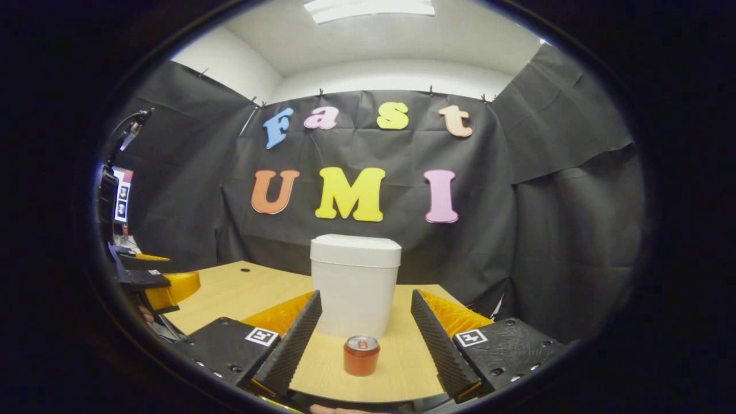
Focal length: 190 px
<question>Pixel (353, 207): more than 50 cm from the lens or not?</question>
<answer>Yes.</answer>
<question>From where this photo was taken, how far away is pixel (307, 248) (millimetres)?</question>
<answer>In camera coordinates, pixel (307, 248) has a depth of 896 mm.</answer>
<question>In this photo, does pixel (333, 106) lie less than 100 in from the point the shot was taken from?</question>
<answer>Yes.</answer>
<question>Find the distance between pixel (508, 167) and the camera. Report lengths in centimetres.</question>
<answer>Measured from the camera, pixel (508, 167) is 77.0 cm away.</answer>
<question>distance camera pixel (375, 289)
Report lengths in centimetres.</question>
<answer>From the lens, pixel (375, 289) is about 37.2 cm away.</answer>
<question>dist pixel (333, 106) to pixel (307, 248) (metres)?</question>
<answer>Going straight from pixel (333, 106) to pixel (307, 248) covers 1.048 m.</answer>
